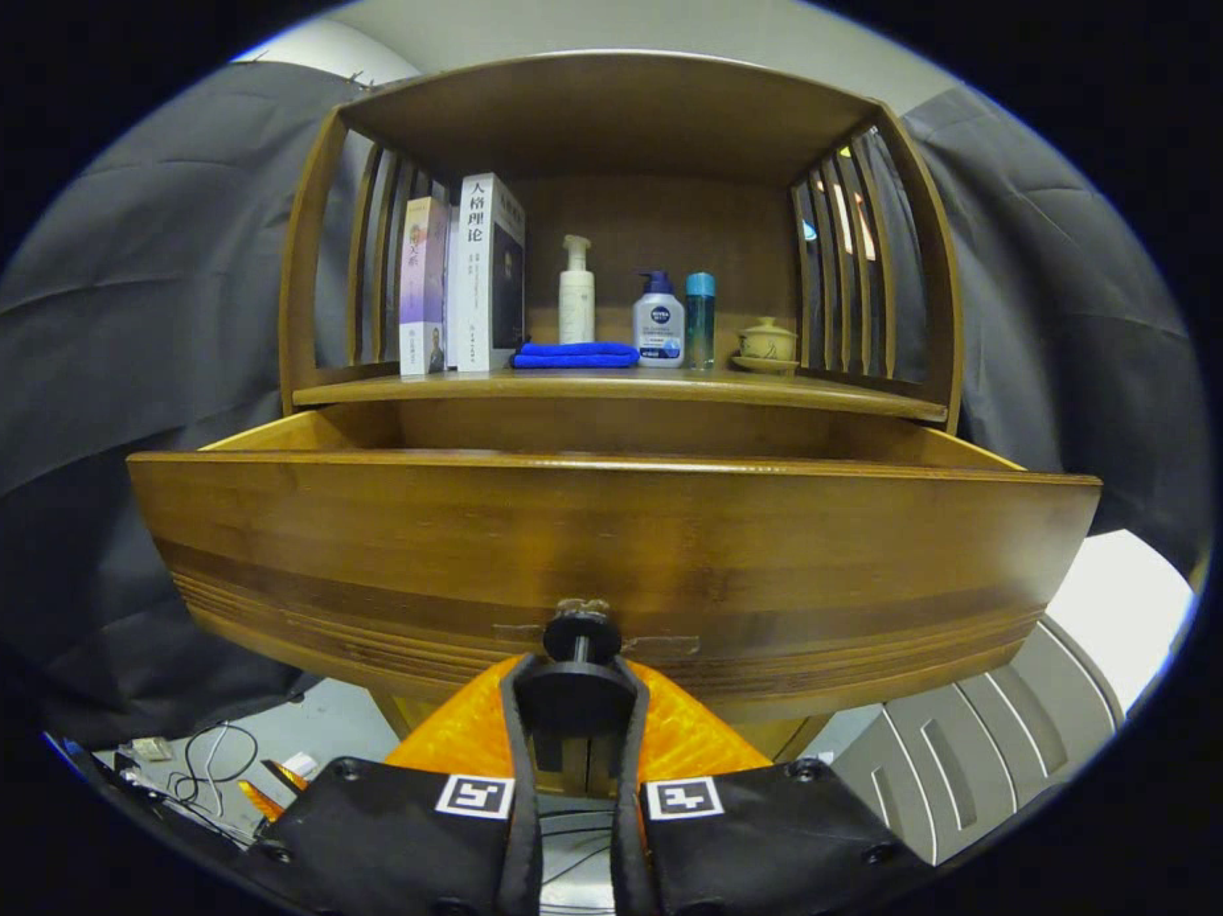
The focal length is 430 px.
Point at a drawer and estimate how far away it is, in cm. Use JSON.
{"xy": [602, 543], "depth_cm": 14.1}
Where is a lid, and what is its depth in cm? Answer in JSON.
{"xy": [768, 328], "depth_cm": 45.8}
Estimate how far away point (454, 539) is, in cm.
14.6
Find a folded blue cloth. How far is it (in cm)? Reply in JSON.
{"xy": [575, 354], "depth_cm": 43.2}
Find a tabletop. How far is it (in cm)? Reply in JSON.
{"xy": [853, 393], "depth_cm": 26.8}
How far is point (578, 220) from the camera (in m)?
0.50
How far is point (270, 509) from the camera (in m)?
0.15
